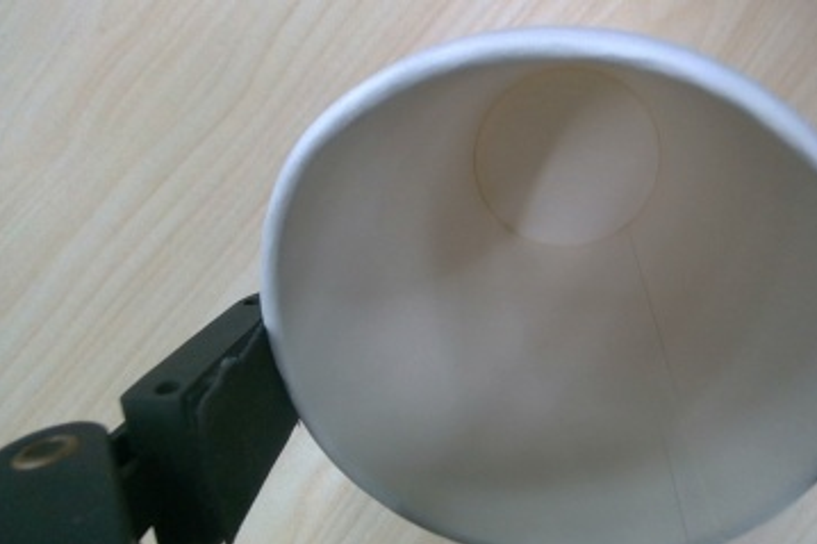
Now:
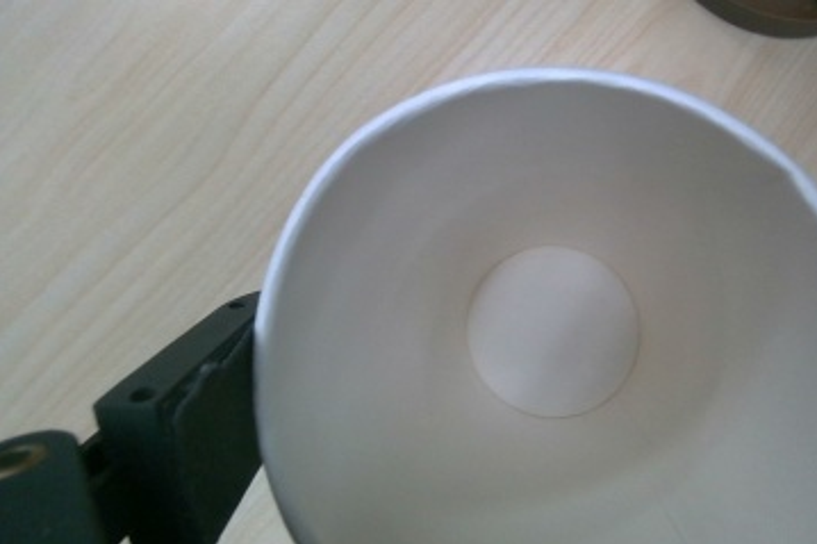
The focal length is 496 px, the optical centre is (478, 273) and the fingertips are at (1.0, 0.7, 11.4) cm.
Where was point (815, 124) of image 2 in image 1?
out of view
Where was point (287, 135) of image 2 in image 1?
[311, 62]
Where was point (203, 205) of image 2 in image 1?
[234, 132]
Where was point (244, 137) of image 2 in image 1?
[269, 65]
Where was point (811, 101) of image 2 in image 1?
out of view
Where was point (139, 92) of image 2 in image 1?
[166, 22]
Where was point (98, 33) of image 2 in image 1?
out of view
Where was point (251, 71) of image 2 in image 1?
out of view
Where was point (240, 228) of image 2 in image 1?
[270, 153]
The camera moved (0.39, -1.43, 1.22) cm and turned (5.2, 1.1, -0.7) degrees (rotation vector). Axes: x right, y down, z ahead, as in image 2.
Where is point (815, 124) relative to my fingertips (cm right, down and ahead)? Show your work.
Match in image 1: out of view, so can't triangulate
Estimated depth ≈ 19.5 cm
Right of the camera ≈ 13.4 cm
Down from the camera ≈ -6.0 cm
From the fingertips = (right, down, depth) − fingertips = (13.4, -6.0, 19.5) − (1.0, 0.7, 11.4) = (12.4, -6.7, 8.1) cm
If I closed now, would that point be between the fingertips? no
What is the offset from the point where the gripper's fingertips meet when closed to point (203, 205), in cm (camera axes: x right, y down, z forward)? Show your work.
Match in image 1: (234, 132)
Lens distortion: small
With the camera's turn undone = (234, 132) rotated by (-5.2, -1.1, 0.7) degrees = (229, 175)
Parallax in y = 175 − 205 = -30 px
Pixels from centre = 175 − 273 = -98 px
Depth = (focal length × move down − pixels from centre × move ahead) ÷ parallax = (496 × (-1.43) − (-98) × 1.22) ÷ (-30) = (-709.28 − (-119.56)) ÷ (-30) = -589.72 ÷ (-30) = 19.7 cm
Right of the camera = (x − centre x) × depth ÷ focal length = (203 − 478) × 19.7 ÷ 496 = -10.9 cm
Down from the camera = (y − centre y) × depth ÷ focal length = (205 − 273) × 19.7 ÷ 496 = -2.7 cm
From the fingertips = (right, down, depth) − fingertips = (-10.9, -2.7, 19.7) − (1.0, 0.7, 11.4) = (-11.9, -3.4, 8.3) cm
If I closed now, would that point be between the fingertips? no
